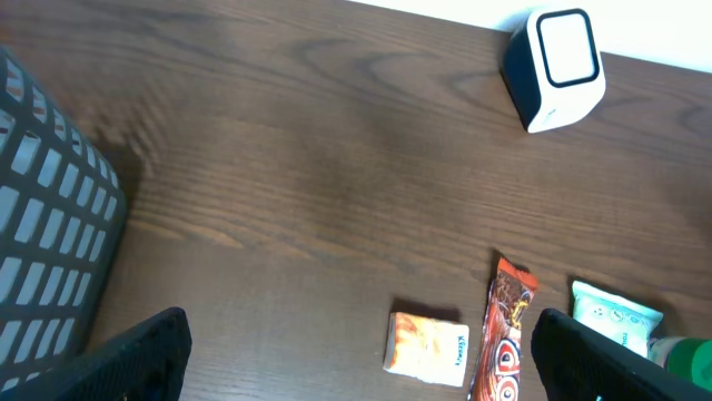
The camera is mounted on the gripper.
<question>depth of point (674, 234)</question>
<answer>435mm</answer>
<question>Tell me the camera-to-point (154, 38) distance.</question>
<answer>431mm</answer>
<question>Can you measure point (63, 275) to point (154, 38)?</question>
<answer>303mm</answer>
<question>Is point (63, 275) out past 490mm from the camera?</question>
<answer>No</answer>
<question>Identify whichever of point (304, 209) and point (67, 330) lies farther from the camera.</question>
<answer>Point (304, 209)</answer>
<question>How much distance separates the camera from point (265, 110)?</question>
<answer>419mm</answer>
